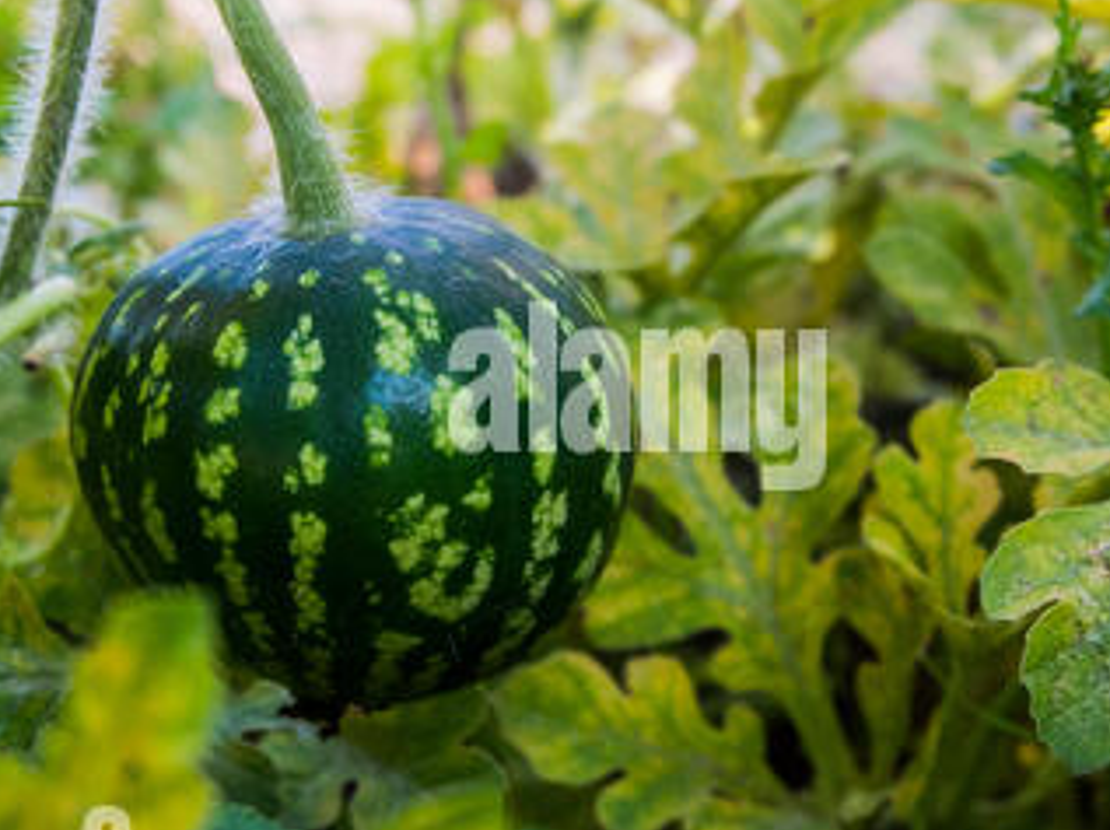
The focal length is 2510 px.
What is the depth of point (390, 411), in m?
0.49
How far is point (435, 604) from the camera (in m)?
0.50
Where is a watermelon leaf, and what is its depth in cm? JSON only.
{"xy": [99, 768], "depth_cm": 35.8}
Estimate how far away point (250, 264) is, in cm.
51.1
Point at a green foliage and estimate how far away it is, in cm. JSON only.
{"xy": [1104, 562], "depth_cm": 48.7}
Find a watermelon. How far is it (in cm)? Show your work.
Position in the image: (348, 450)
Edge pixels: (96, 337), (600, 569)
Size in the image = sqrt((600 - 96)^2 + (569 - 337)^2) = 555 px
Physical size: about 11.1 cm
Depth = focal length * physical size / size in the image = 2510 * 11.1 / 555 = 50.2 cm
